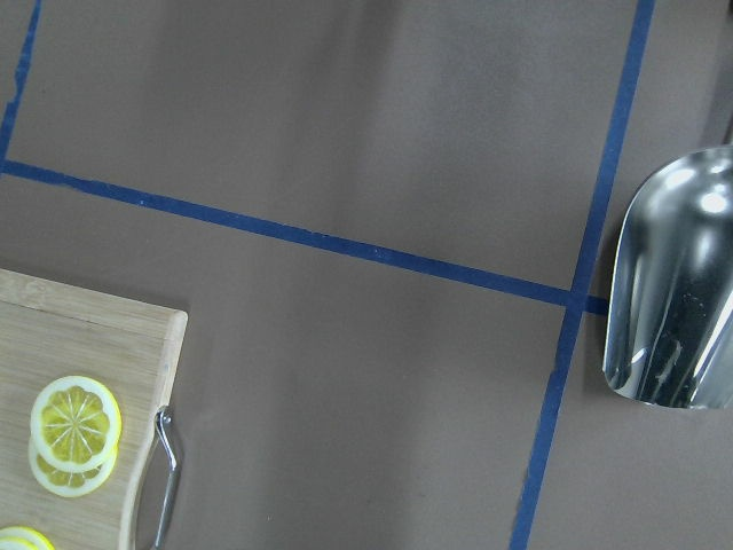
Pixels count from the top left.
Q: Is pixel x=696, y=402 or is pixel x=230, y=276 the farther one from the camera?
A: Pixel x=230, y=276.
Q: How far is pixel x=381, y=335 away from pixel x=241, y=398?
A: About 100 mm.
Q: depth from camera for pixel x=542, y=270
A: About 324 mm.
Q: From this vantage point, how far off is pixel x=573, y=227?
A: About 323 mm.
